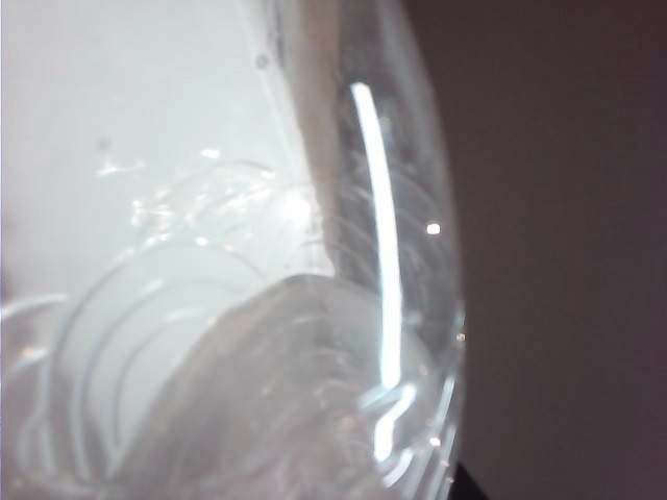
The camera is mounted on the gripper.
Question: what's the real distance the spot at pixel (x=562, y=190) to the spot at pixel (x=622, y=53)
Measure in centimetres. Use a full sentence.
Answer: A straight line from the spot at pixel (x=562, y=190) to the spot at pixel (x=622, y=53) would be 10.8 cm long.

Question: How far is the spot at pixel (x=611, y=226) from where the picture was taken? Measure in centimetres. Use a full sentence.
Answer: The camera sees the spot at pixel (x=611, y=226) at a depth of 36.6 cm.

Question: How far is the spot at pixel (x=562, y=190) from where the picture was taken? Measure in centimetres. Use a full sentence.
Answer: The camera sees the spot at pixel (x=562, y=190) at a depth of 38.0 cm.

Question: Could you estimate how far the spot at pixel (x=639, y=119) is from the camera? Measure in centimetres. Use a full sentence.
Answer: The spot at pixel (x=639, y=119) appears at a camera distance of 35.5 cm.

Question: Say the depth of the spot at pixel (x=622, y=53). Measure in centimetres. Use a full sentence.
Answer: Measured from the camera, the spot at pixel (x=622, y=53) is 35.6 cm away.

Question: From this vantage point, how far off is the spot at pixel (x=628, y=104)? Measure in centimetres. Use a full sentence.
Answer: The image puts the spot at pixel (x=628, y=104) at a depth of 35.7 cm.

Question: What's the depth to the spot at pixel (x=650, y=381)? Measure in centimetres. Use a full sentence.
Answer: The camera is separated from the spot at pixel (x=650, y=381) by 35.2 cm.

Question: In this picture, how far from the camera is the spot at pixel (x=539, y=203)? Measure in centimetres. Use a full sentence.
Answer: Along the camera's viewing axis, the spot at pixel (x=539, y=203) is 38.8 cm out.

